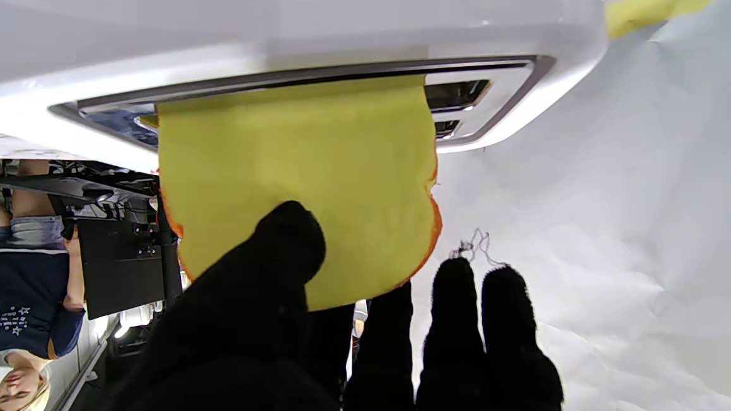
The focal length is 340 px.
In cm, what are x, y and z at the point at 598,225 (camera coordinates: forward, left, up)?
(60.0, -41.5, -3.6)

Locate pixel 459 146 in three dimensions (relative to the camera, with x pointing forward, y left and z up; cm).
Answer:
(20.2, -5.5, 3.4)

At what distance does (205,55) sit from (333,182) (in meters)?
0.05

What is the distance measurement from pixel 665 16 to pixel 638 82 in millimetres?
96

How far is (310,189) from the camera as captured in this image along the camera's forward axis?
11.1 cm

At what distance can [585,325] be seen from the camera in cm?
62.7

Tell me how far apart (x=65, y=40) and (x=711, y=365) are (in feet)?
2.44

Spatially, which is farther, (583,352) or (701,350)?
(583,352)

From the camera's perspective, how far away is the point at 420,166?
110mm

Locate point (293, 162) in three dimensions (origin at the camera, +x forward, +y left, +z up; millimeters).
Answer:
(111, 23, 14)

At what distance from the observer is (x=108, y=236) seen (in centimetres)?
107.6

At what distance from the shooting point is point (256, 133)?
0.11m

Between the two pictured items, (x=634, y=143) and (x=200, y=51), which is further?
(x=634, y=143)

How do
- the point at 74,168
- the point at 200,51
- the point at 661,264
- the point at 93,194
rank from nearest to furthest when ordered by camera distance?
the point at 200,51
the point at 661,264
the point at 74,168
the point at 93,194

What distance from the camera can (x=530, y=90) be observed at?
0.426ft

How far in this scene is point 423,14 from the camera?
0.304 ft

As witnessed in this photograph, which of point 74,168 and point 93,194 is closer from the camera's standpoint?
point 74,168

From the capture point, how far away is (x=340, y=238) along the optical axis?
0.364ft

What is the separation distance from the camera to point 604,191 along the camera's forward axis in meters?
0.59

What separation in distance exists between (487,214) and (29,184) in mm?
1328

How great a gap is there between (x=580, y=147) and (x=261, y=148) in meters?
0.66

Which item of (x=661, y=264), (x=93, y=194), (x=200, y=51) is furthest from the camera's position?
(x=93, y=194)
